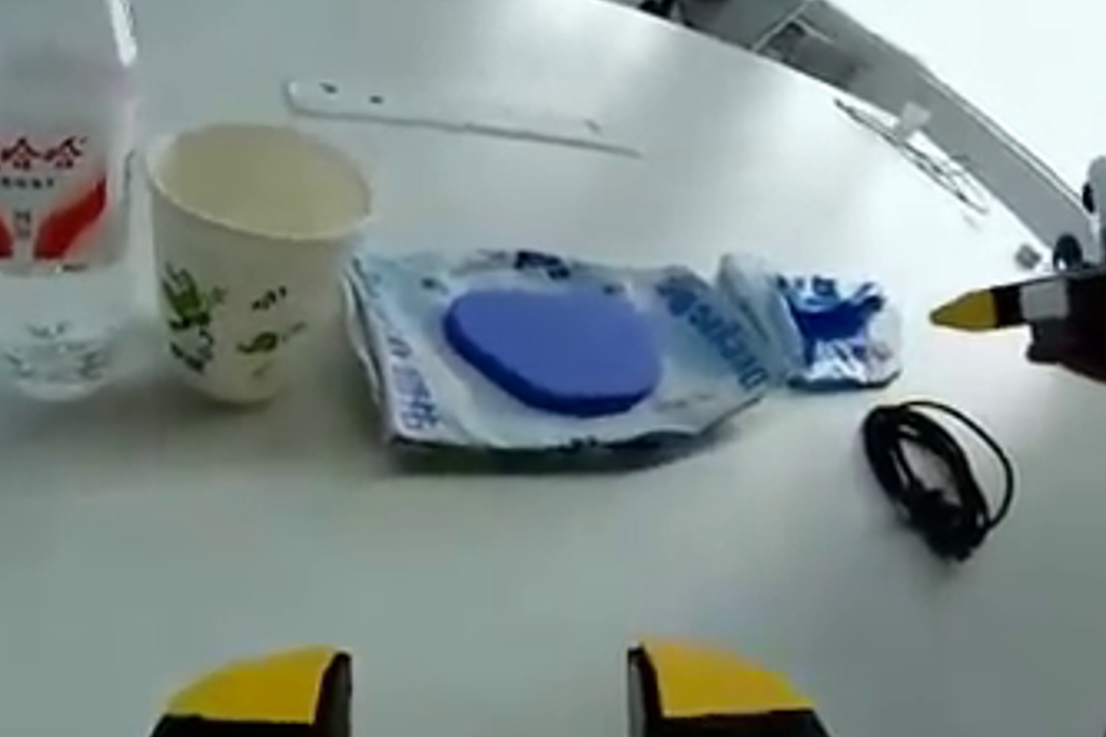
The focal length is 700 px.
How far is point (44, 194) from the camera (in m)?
0.155
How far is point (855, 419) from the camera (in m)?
0.378
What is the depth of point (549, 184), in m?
0.452
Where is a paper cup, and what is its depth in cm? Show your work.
Location: (260, 204)
Endpoints: (260, 127), (260, 400)
Size in the image = 400 − 127 = 273 px
Physical size ≈ 9.4 cm
Depth = focal length × physical size / size in the image = 700 × 9.4 / 273 = 24.1 cm
